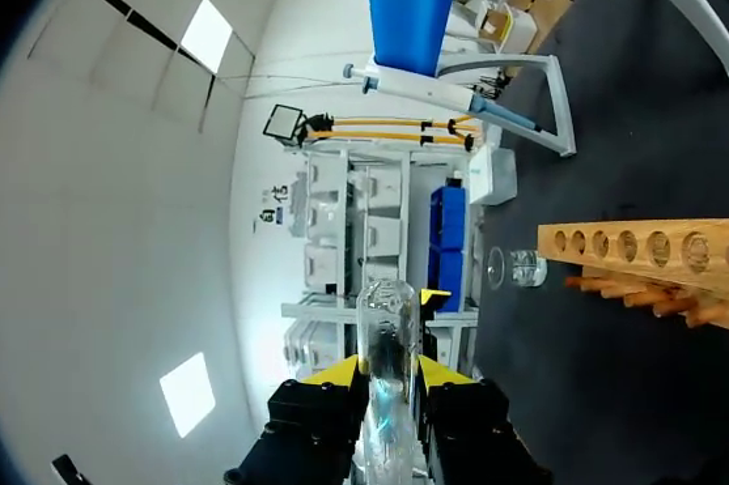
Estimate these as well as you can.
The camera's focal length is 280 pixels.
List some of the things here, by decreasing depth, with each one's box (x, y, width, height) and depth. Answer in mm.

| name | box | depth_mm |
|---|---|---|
| white storage bin | [301, 322, 38, 49] | 1925 |
| metal shelving rack | [281, 139, 197, 228] | 1881 |
| white storage bin | [306, 197, 36, 47] | 1868 |
| white storage bin | [305, 243, 33, 50] | 1854 |
| white storage bin | [363, 261, 36, 24] | 1816 |
| white storage bin | [309, 156, 38, 39] | 1810 |
| blue storage bin | [428, 246, 35, 66] | 1779 |
| white storage bin | [365, 216, 35, 42] | 1767 |
| white storage bin | [360, 167, 42, 42] | 1749 |
| blue storage bin | [429, 187, 37, 64] | 1741 |
| white storage bin | [469, 144, 48, 61] | 493 |
| clear glass beaker | [487, 247, 60, 43] | 386 |

